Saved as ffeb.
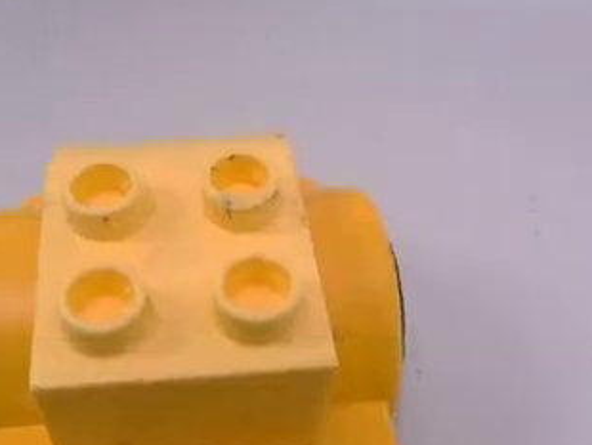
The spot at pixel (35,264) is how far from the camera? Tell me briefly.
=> It's about 8.9 centimeters away.
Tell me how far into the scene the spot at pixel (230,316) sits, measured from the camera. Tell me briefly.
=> Close to 7.5 centimeters.
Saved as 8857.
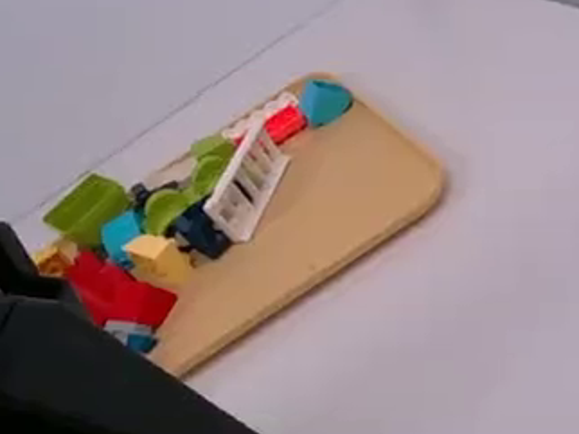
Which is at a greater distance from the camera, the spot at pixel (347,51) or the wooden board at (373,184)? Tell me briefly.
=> The farther one is the spot at pixel (347,51).
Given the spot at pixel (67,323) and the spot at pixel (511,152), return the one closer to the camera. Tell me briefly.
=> The spot at pixel (67,323) is closer to the camera.
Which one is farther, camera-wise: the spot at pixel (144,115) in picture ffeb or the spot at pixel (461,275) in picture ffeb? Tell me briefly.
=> The spot at pixel (144,115) in picture ffeb, I'd say.
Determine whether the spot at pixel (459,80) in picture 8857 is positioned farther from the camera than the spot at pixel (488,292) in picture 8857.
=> yes
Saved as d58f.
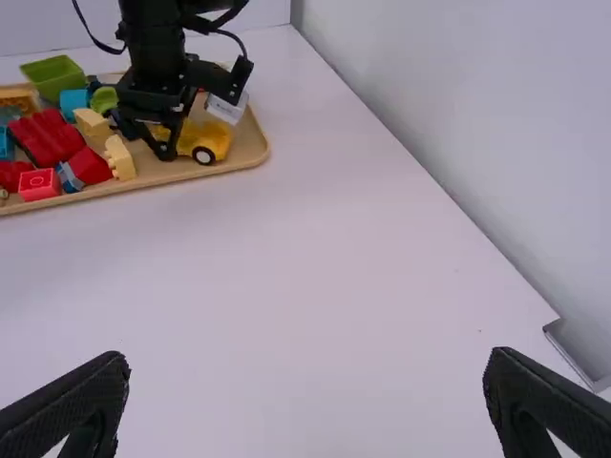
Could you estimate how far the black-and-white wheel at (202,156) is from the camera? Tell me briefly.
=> Looks like 45.4 centimeters.
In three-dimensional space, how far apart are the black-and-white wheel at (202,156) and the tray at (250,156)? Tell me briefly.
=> 6.2 centimeters
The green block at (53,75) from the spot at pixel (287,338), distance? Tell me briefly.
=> It comes to 50.1 centimeters.
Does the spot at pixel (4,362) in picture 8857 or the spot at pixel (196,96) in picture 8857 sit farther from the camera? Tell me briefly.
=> I think the spot at pixel (196,96) in picture 8857.
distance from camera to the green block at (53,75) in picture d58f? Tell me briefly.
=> Roughly 52.2 centimeters.
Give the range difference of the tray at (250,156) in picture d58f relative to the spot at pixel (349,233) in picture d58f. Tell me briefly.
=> My estimate is 6.9 centimeters.
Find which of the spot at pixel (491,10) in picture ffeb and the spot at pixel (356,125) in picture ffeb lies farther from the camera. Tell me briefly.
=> The spot at pixel (491,10) in picture ffeb is further.
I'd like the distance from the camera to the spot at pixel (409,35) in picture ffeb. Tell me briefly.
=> That's 17.8 centimeters.
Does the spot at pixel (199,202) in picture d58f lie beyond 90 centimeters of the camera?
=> no
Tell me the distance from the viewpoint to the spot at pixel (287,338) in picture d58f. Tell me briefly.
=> I'd estimate 33.2 centimeters.
